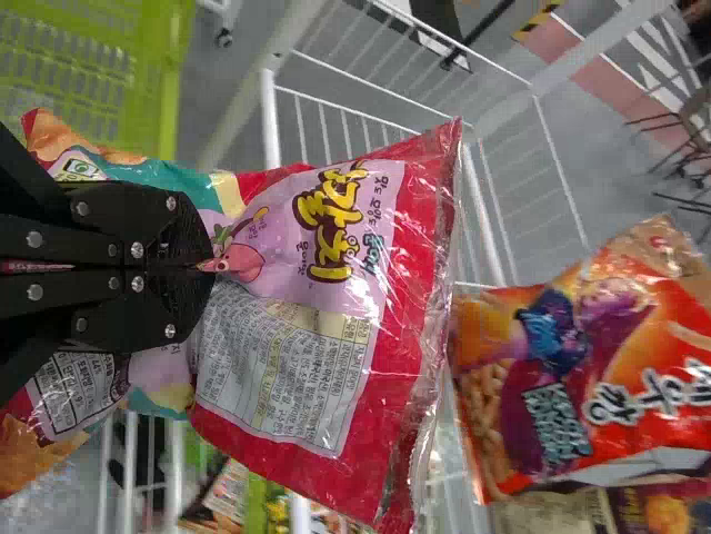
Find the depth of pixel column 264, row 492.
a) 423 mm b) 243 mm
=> a)
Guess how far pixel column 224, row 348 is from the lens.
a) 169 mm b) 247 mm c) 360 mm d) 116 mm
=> a)
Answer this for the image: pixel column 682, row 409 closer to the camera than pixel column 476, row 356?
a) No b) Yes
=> b)
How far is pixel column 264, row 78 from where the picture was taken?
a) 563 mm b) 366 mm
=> b)
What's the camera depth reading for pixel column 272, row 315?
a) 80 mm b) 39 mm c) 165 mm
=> c)
